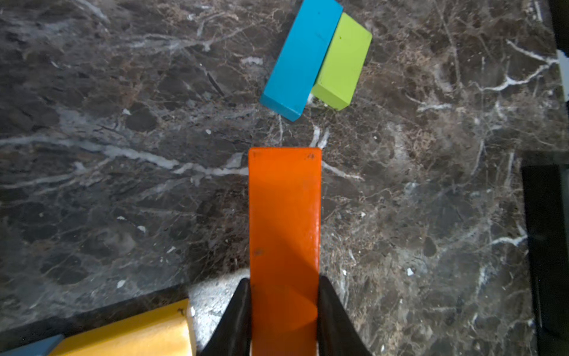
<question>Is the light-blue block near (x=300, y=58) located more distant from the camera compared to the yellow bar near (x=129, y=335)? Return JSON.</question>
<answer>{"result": true}</answer>
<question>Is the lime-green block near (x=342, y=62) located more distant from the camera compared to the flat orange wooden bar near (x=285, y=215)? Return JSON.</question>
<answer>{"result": true}</answer>
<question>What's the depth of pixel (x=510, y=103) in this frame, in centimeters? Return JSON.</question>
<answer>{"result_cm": 23.5}</answer>
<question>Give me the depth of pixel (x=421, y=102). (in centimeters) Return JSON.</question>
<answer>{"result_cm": 19.2}</answer>
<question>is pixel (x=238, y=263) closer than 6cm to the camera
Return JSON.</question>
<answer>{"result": false}</answer>
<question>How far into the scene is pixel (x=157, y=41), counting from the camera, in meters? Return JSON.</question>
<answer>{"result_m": 0.125}</answer>
